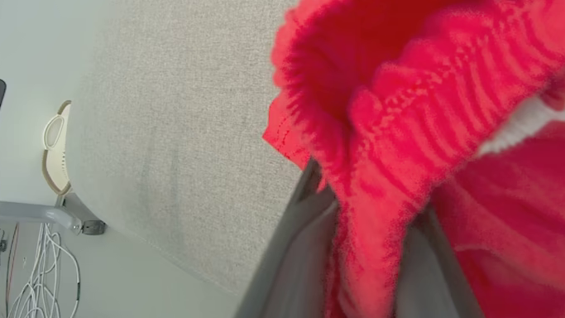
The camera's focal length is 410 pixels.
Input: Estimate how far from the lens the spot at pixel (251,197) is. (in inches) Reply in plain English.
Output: Measured from the camera, the spot at pixel (251,197) is 10.8 in away.
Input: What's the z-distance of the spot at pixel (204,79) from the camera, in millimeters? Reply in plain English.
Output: Seen from the camera, the spot at pixel (204,79) lies at a depth of 314 mm.
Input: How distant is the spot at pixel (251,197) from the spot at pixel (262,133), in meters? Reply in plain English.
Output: The Euclidean distance from the spot at pixel (262,133) to the spot at pixel (251,197) measures 0.044 m.
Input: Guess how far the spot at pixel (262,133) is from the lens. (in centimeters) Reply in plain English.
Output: In camera coordinates, the spot at pixel (262,133) has a depth of 26.0 cm.
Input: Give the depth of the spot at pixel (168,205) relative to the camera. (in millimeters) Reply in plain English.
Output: The camera is separated from the spot at pixel (168,205) by 369 mm.
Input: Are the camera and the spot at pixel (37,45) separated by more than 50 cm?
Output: yes
